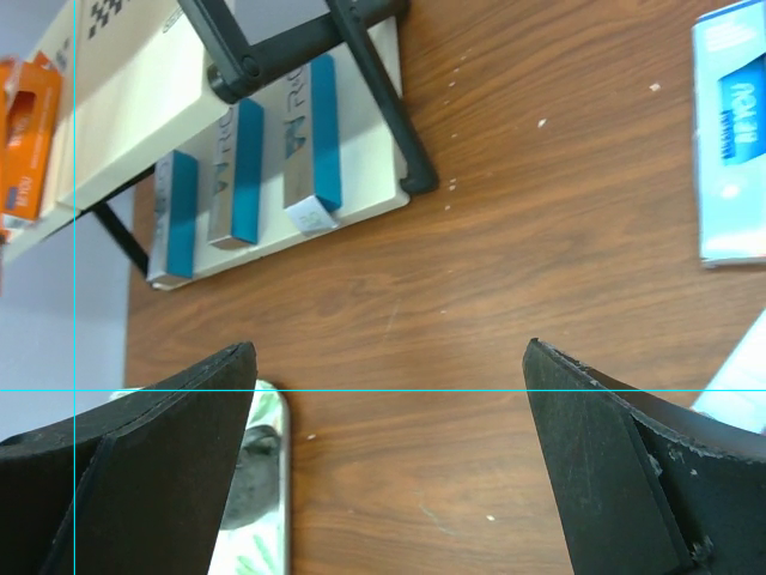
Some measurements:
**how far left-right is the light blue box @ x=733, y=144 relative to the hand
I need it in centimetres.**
20.8 centimetres right

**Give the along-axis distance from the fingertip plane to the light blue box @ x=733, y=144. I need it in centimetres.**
16.9 centimetres

